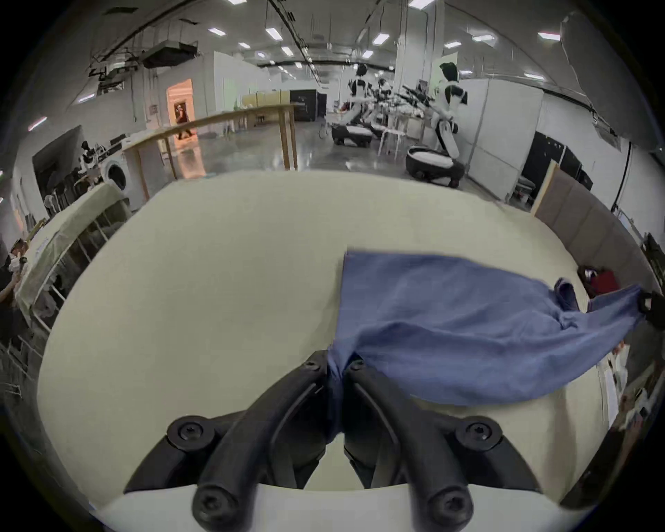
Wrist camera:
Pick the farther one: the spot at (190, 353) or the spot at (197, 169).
The spot at (197, 169).
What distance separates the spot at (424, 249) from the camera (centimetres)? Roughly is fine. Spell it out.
Thirty-nine centimetres.
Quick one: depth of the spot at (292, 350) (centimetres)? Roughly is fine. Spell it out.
Twenty-three centimetres.
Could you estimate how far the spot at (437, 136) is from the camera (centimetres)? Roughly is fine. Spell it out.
One hundred eighty centimetres.
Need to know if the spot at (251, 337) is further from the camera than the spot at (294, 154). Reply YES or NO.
NO.
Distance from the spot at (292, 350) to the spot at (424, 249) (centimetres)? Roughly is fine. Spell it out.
Thirty-two centimetres.
